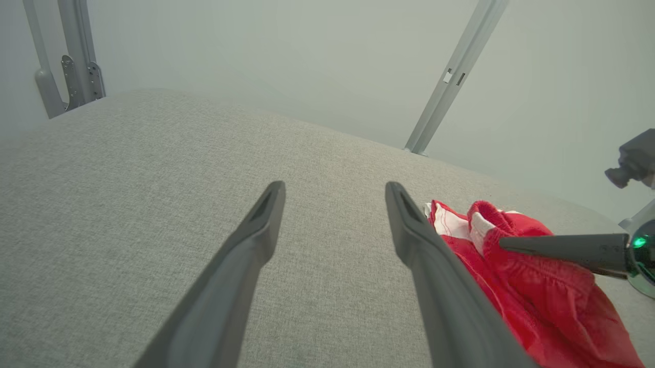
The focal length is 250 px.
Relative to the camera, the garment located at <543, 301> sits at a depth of 193 mm.
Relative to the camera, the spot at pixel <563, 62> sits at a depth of 653 mm.
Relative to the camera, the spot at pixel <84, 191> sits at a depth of 211 mm.
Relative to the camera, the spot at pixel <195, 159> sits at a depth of 280 mm.
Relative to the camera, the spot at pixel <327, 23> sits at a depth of 625 mm.
